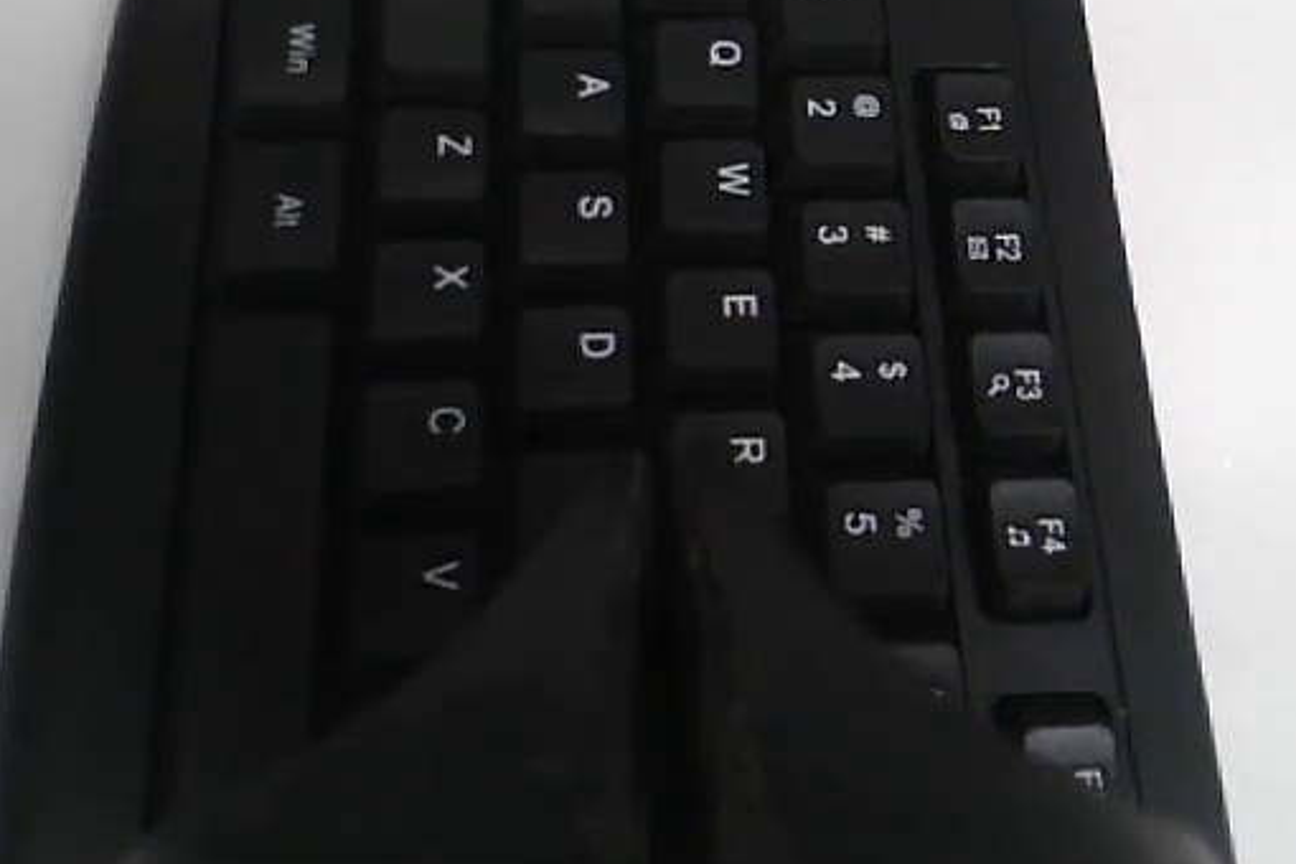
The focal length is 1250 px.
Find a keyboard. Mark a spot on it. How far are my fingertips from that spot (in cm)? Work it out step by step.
Where the fingertips would meet: at (660, 605), depth ≈ 12.0 cm
Keyboard: at (529, 158), depth ≈ 17.3 cm
Forward = object depth − fingertip depth = 17.3 − 12.0 = 5.3 cm
Right of the fingertips ≈ -1.7 cm
Down from the fingertips ≈ -4.7 cm
Distance = √(forward² + right² + down²) = √(5.3² + (-1.7)² + (-4.7)²) = 7.3 cm
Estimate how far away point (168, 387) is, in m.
0.161
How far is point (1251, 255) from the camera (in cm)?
19.7
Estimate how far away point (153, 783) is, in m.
0.144
